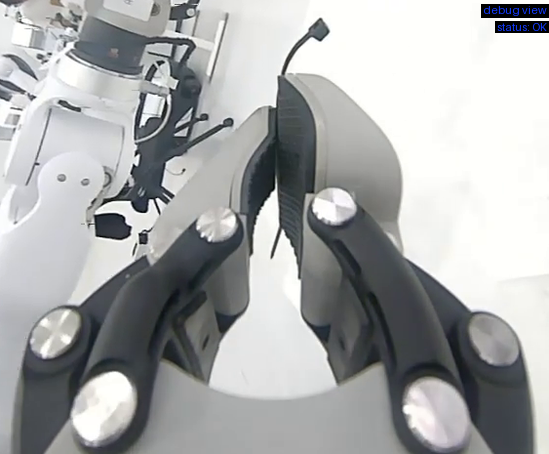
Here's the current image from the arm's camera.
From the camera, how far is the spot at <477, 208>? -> About 32.3 cm from the camera.
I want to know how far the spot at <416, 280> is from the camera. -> The depth is 8.0 cm.
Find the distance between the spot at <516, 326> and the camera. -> Roughly 30.4 cm from the viewpoint.
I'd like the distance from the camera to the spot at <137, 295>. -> I'd estimate 7.9 cm.
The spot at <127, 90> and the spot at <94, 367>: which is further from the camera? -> The farther one is the spot at <127, 90>.
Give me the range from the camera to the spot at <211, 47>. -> It's 269.7 cm away.
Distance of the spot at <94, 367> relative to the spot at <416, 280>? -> About 5.2 cm apart.
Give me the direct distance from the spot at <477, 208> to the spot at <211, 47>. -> ~271.4 cm
